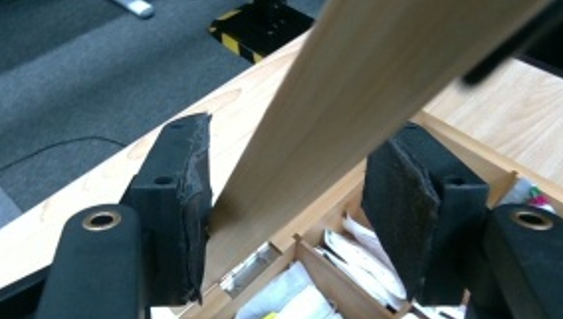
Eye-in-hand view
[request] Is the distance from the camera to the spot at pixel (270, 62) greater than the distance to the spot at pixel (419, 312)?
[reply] yep
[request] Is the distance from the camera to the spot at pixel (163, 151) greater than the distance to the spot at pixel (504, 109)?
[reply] nope
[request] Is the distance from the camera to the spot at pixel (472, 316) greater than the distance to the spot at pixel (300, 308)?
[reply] nope
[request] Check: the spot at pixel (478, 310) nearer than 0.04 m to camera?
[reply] nope
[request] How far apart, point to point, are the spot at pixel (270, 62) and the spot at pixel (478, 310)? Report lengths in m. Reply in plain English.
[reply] My estimate is 0.432 m.
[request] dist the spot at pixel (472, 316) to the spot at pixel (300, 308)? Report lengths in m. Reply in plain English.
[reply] approx 0.181 m
